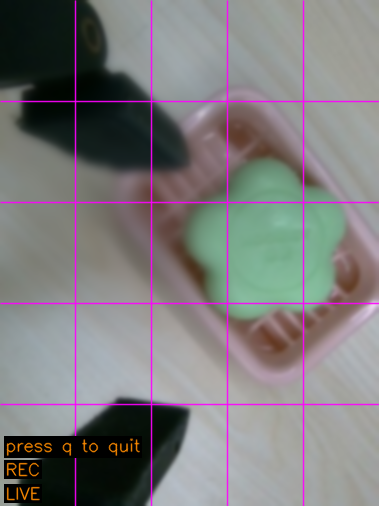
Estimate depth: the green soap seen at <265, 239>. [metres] About 0.131 m.
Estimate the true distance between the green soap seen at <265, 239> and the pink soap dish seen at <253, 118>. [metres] About 0.062 m.
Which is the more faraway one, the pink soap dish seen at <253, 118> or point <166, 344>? Point <166, 344>.
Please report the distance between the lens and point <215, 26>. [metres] About 0.178 m.
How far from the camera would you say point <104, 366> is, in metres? About 0.178 m.
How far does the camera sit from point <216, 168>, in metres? About 0.164 m.
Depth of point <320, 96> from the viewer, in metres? About 0.184 m.
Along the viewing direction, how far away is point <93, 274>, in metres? About 0.176 m.
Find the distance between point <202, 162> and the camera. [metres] About 0.163 m.
